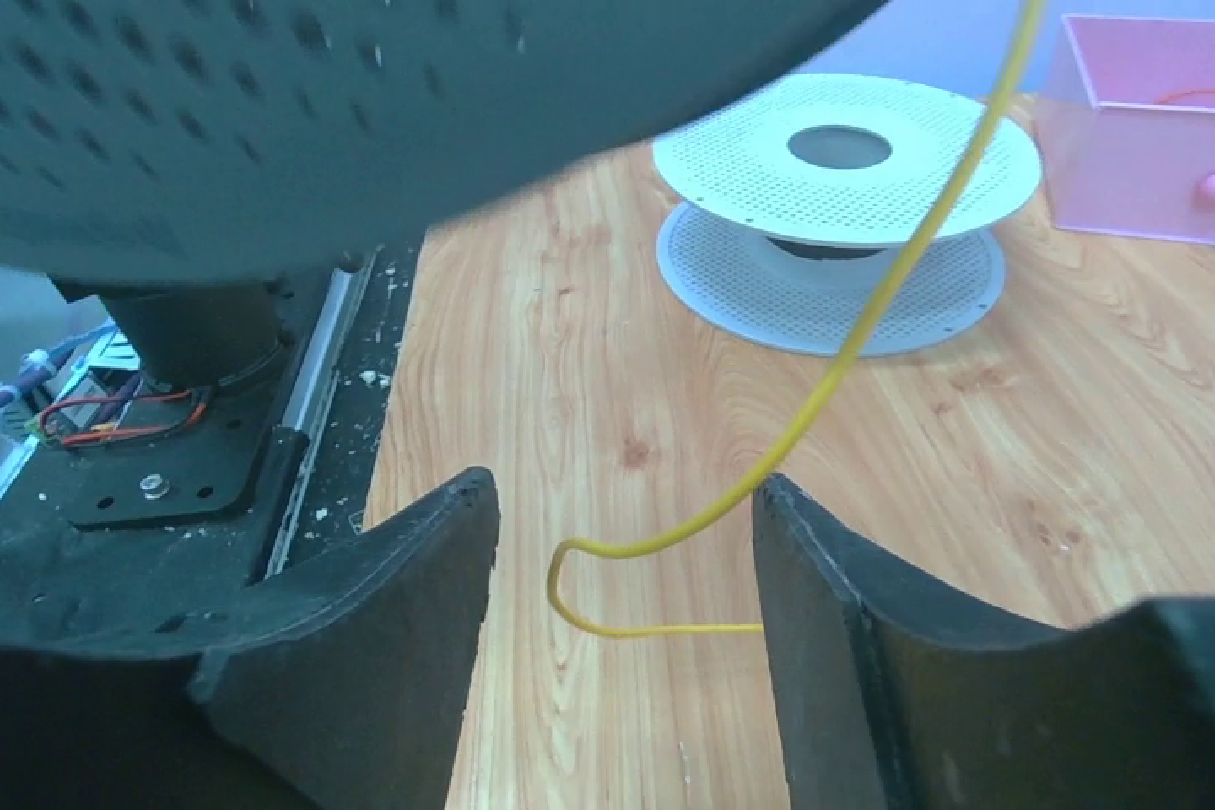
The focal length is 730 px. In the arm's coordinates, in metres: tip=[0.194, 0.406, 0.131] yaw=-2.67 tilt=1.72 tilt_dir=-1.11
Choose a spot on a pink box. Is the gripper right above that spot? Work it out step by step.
Pink box: at (1202, 117)
Where the gripper would land: (643, 741)
Offset right in the image ≈ 0.293 m
Offset up in the image ≈ 0.279 m
Image right, in the arm's axes = (cos(yaw), sin(yaw)) = (cos(-2.67), sin(-2.67)) = (-0.891, -0.454)
Image up, in the arm's axes = (-sin(yaw), cos(yaw)) = (0.454, -0.891)
Move = offset right × image right + offset up × image up = 0.293 × (-0.891, -0.454) + 0.279 × (0.454, -0.891) = (-0.134, -0.382) m
Target = tip + move = (0.194, 0.406) + (-0.134, -0.382) = (0.060, 0.024) m
Length of the move = √((-0.134)² + (-0.382)²) = 0.405 m
Lined up (within 0.02 m)? 0.405 ≥ 0.02, so no
